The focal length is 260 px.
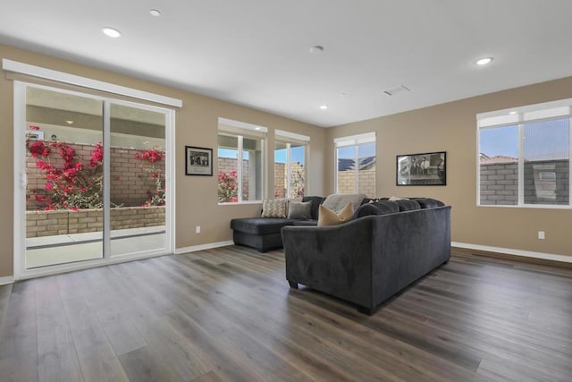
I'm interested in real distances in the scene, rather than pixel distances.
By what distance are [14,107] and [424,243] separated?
4.83 m

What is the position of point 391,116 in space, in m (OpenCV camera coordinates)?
(2.25, -1.59, 5.61)

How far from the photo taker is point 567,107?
381 cm

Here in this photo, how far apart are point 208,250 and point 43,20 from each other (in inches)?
135

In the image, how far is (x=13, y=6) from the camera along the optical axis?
2279 mm

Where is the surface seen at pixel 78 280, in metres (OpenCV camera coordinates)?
(-2.35, 1.01, 2.96)

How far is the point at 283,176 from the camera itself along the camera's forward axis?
239 inches

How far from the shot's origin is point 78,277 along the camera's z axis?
3.05m

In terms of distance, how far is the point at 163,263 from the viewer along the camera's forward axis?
3.64 metres

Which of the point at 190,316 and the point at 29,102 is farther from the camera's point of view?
the point at 29,102

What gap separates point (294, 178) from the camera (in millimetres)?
6293

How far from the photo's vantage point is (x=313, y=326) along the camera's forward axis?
1972mm

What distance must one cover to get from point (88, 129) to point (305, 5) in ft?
10.6

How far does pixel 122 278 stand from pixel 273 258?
1.95 metres

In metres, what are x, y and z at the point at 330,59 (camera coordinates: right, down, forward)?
(0.55, -1.63, 3.23)

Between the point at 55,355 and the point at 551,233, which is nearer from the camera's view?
the point at 55,355

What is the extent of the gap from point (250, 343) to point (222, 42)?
2.91 m

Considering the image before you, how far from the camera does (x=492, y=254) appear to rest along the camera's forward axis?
13.6ft

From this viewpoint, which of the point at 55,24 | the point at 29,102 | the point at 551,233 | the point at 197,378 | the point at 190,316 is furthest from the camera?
the point at 551,233

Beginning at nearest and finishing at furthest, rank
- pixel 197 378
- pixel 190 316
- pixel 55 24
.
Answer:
pixel 197 378, pixel 190 316, pixel 55 24

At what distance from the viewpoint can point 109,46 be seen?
2.95m

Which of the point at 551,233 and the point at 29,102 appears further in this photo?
the point at 551,233

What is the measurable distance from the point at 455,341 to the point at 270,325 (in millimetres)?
1278
